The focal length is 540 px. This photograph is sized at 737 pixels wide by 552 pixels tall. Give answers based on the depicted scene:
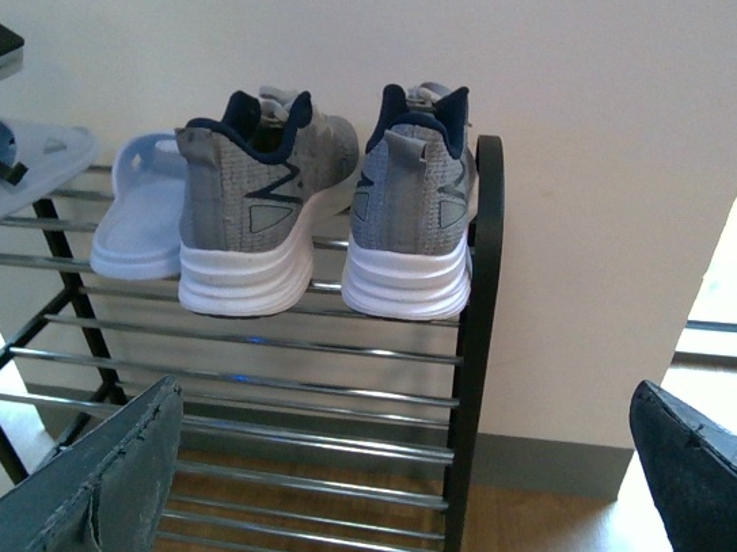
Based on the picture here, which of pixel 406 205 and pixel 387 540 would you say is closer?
pixel 406 205

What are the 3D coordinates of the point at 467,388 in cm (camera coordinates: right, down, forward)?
(6.9, 7.9, 37.9)

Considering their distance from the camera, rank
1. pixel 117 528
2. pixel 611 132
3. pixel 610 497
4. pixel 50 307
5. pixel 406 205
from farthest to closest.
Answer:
pixel 610 497, pixel 50 307, pixel 611 132, pixel 406 205, pixel 117 528

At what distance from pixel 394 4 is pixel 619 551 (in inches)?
29.76

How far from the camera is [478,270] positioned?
31.6 centimetres

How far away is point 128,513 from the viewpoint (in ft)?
0.259

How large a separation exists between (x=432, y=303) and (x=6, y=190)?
0.993 ft

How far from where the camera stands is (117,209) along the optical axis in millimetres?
421

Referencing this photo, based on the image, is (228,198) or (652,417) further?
(228,198)

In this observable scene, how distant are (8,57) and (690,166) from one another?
0.566 meters

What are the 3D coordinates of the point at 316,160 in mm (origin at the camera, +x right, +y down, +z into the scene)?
(-35, -78, 364)

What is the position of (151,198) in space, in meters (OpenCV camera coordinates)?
(-0.177, -0.063, 0.439)

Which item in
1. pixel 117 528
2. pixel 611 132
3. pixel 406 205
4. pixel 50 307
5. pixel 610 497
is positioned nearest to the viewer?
pixel 117 528

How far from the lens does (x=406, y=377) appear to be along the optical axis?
705 millimetres

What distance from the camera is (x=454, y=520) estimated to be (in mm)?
509

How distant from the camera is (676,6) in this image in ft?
1.451

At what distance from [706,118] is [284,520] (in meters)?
0.724

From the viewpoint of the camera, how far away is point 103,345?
732 mm

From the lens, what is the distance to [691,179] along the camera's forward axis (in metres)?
0.519

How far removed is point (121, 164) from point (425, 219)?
11.25 inches

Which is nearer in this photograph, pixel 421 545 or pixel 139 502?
pixel 139 502

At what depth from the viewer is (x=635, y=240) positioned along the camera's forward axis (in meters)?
0.558

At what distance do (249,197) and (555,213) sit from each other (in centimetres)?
35.2
